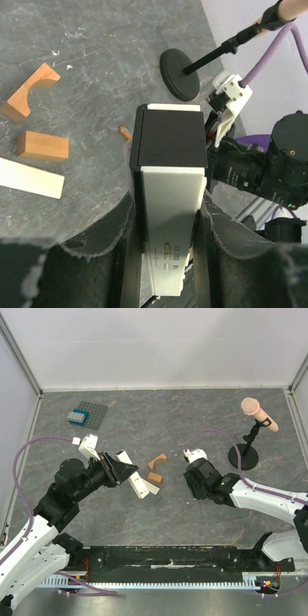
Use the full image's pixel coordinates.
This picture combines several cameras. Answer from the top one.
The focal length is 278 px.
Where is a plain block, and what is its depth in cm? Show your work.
Location: (43, 145)
Opposite edges: (41, 159), (44, 133)
Size in pixels = sqrt((44 - 41)^2 + (159 - 133)^2) = 26 px
Actual size: about 3.0 cm
Depth = focal length * actual size / size in pixels = 278 * 3.0 / 26 = 32.1 cm
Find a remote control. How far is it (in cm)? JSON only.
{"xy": [170, 160], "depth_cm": 8.4}
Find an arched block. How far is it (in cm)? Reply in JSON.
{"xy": [22, 93], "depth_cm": 30.4}
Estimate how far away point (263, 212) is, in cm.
73.4
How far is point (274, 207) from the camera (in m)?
0.788
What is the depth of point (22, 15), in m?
0.354
